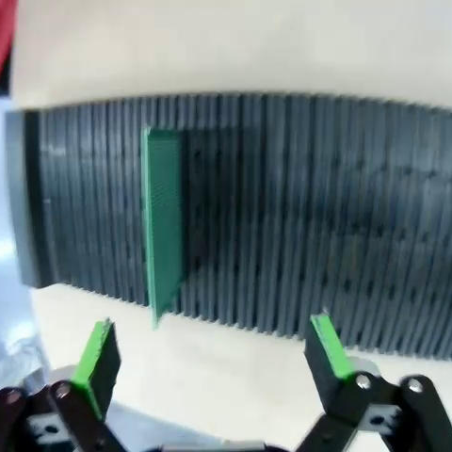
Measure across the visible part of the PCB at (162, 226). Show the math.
Real size ≈ 11.9 cm
Edges: (160, 129), (164, 311)
Size in the image = √((164 - 160)² + (311 - 129)²) = 182 px
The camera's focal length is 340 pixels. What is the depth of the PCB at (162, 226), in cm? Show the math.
Depth = focal length × real size / size in the image = 340 × 11.9 / 182 = 22.2 cm
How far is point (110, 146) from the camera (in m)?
0.259
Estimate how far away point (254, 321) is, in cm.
25.8
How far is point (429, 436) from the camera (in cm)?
6.8
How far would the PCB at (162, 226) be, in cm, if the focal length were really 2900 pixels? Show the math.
Depth = focal length × real size / size in the image = 2900 × 11.9 / 182 = 189.6 cm
